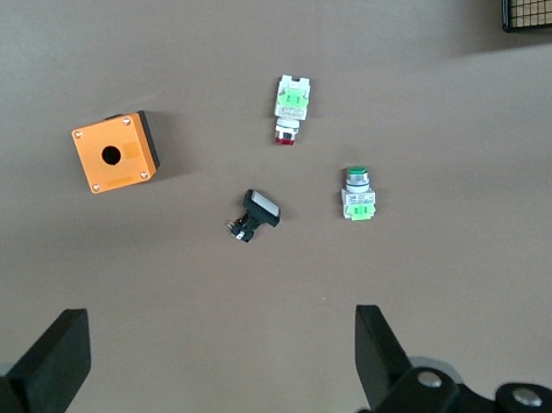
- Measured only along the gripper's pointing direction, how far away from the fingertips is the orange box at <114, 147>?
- About 35.4 centimeters.
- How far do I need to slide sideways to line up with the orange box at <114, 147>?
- Left: 14.9 centimeters.
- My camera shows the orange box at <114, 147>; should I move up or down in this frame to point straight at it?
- Up.
